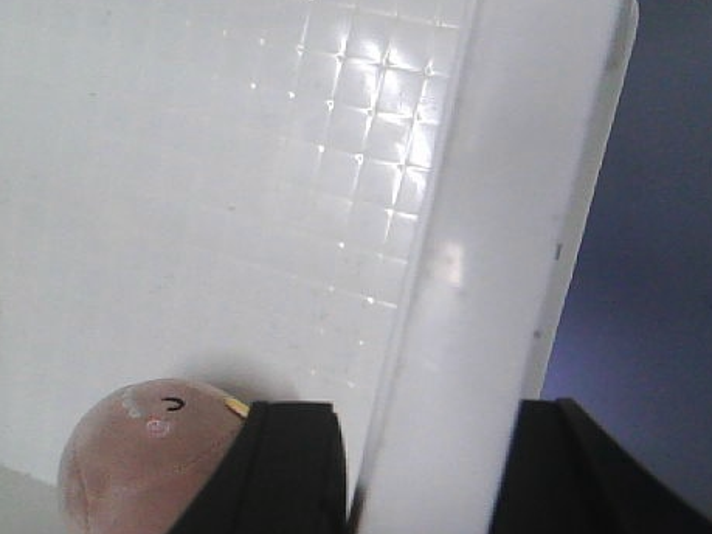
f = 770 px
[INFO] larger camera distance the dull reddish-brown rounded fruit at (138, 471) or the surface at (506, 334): the dull reddish-brown rounded fruit at (138, 471)
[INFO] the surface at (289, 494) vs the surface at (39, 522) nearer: the surface at (289, 494)
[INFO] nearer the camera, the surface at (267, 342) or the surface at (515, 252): the surface at (515, 252)
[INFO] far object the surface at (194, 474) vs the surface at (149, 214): the surface at (149, 214)
